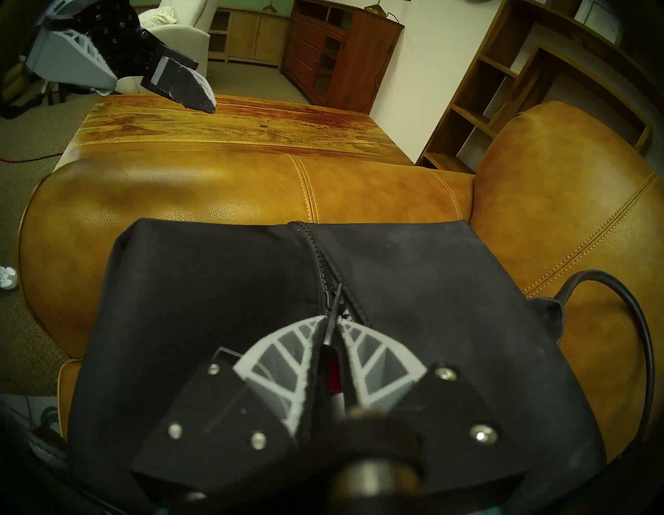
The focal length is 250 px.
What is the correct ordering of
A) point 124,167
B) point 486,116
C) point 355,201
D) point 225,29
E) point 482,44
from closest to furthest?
point 124,167, point 355,201, point 482,44, point 486,116, point 225,29

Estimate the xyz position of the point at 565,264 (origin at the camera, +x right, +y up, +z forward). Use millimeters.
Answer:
(315, -15, 287)

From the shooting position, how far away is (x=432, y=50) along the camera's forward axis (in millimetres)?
1564

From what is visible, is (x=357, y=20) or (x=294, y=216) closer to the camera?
(x=294, y=216)

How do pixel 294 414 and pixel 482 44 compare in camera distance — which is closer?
pixel 294 414

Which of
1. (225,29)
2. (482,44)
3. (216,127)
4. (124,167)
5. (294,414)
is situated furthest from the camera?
(225,29)

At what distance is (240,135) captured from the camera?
2.491ft

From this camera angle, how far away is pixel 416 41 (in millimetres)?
1674

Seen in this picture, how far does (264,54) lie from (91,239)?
12.395 ft

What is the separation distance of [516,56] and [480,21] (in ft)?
1.207

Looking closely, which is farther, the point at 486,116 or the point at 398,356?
the point at 486,116

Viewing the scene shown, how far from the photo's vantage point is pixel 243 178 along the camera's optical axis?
1.023ft

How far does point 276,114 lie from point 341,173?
2.356ft

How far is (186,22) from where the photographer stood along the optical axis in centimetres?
158.5

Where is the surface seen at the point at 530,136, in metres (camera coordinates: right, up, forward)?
(0.347, 0.200, 0.375)

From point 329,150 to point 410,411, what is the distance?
0.896 m

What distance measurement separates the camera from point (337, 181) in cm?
36.4

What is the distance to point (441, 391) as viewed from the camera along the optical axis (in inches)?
2.63

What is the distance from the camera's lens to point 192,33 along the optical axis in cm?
149.5

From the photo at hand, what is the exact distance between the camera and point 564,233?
0.296 metres

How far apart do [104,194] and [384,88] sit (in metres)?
2.417

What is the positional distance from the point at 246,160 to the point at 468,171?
1.491 m

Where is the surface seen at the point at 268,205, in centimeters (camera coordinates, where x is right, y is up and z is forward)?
(-7.3, 5.8, 30.7)
